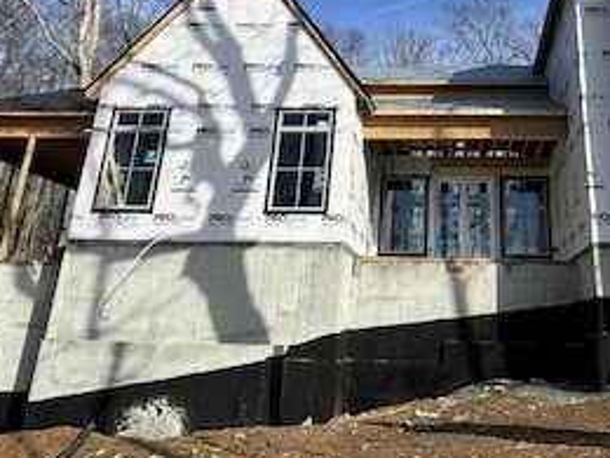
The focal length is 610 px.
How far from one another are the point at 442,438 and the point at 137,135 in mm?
7511

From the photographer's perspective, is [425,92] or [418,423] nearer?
[418,423]

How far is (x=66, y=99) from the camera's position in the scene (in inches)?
510

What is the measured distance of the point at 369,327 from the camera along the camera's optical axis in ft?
36.1

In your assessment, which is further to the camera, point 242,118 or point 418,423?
point 242,118

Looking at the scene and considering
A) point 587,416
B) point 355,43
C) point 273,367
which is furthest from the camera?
point 355,43

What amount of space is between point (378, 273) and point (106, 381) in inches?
177

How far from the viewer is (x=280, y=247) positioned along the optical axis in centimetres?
1067

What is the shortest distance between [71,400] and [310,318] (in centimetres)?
377

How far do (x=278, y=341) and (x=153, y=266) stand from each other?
2.48 metres

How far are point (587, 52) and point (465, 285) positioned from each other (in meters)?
4.92

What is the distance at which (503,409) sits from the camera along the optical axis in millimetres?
8826

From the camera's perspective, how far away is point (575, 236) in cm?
1086

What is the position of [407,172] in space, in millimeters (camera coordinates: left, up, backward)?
(-2451, 1355, -14043)

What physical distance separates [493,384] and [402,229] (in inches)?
180

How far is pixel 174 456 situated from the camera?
29.4 ft

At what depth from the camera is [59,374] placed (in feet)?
36.1

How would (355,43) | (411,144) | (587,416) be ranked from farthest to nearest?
(355,43) → (411,144) → (587,416)

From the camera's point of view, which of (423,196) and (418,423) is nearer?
(418,423)

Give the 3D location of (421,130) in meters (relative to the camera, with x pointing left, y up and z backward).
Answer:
(-2.31, 1.95, -11.57)

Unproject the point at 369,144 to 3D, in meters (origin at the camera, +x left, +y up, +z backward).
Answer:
(-1.43, 1.84, -12.82)

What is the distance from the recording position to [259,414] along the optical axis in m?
10.2

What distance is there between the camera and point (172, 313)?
1101 centimetres
